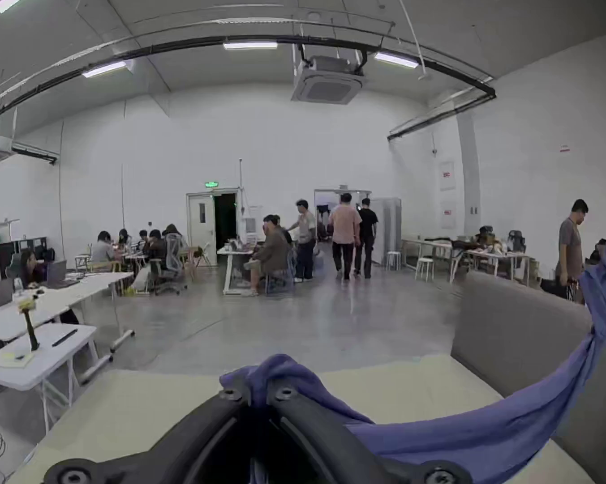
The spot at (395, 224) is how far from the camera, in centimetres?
642 centimetres
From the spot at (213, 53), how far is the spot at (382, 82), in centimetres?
475 centimetres
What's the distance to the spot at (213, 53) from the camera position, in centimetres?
475 centimetres
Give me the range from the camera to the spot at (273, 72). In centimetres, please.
601 centimetres
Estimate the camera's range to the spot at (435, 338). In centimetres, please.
266 centimetres
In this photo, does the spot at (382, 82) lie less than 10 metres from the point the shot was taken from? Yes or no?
yes
